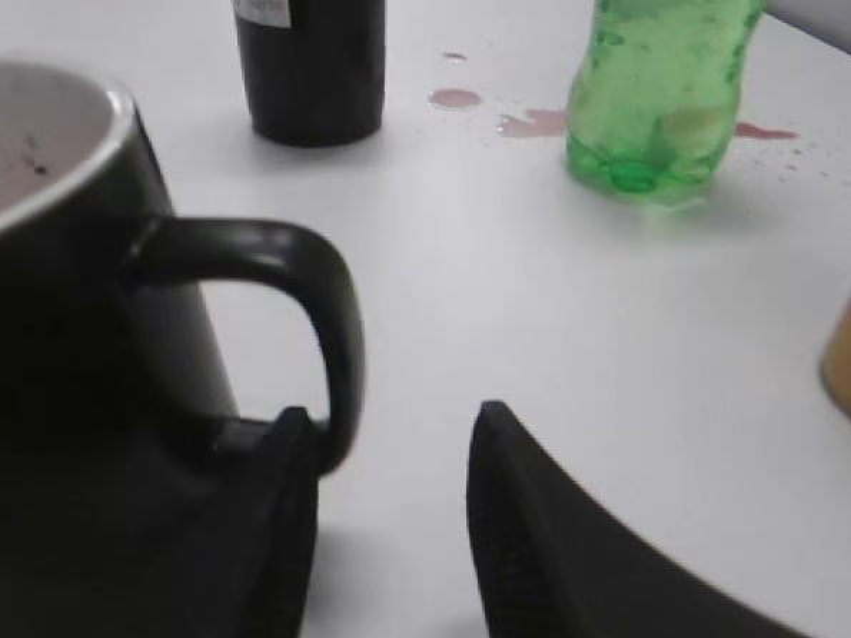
How far into the scene is the mug at (59, 329), counting from the camera in centimetres? 9.2 centimetres
Report the horizontal and vertical correction that brings the gripper in line with the mug at (59, 329). Give it in centimetres. 4.4 centimetres to the left, 3.4 centimetres up
